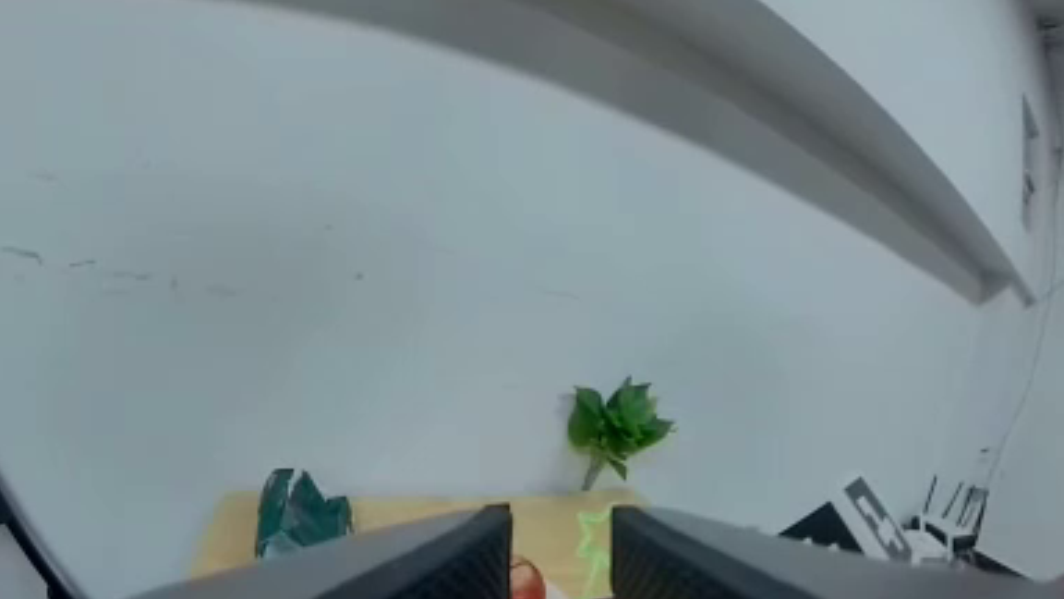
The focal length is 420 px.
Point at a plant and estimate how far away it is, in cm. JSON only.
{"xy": [613, 428], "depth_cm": 62.9}
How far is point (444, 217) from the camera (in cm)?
51.7
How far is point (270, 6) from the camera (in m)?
0.383
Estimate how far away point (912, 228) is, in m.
1.012
